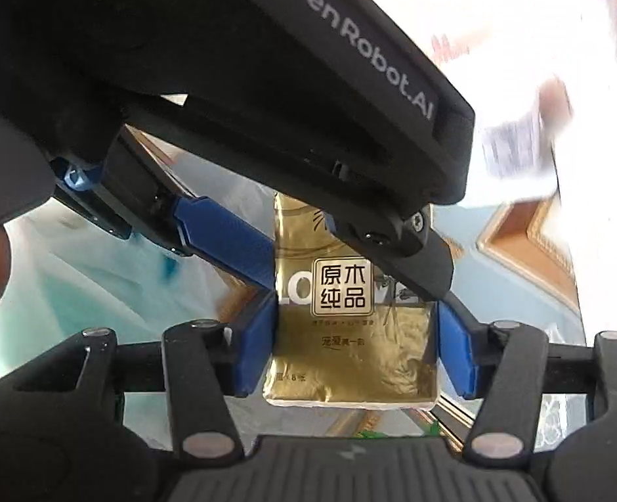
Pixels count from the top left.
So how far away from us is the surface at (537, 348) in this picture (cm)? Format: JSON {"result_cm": 8.4}
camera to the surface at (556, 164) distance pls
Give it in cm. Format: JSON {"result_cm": 18.1}
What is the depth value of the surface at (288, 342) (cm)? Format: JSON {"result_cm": 12.7}
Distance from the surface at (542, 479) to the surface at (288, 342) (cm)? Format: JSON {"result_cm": 8.2}
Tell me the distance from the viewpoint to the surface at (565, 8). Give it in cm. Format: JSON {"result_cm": 20.3}
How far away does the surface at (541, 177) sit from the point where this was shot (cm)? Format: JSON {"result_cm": 18.1}
